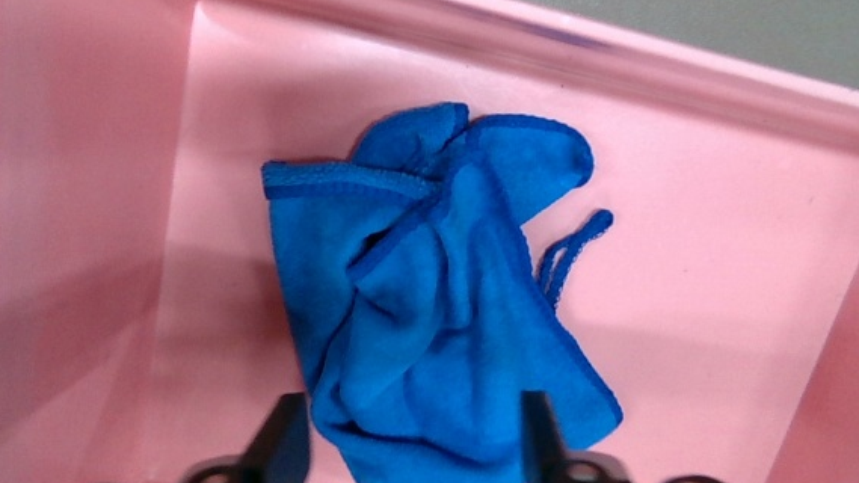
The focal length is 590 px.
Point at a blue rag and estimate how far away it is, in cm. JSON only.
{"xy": [420, 310], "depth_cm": 21.4}
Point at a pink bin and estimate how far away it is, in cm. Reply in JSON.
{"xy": [162, 52], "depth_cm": 19.7}
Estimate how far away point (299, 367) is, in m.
0.248
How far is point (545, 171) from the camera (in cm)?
22.8
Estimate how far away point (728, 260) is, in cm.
25.7
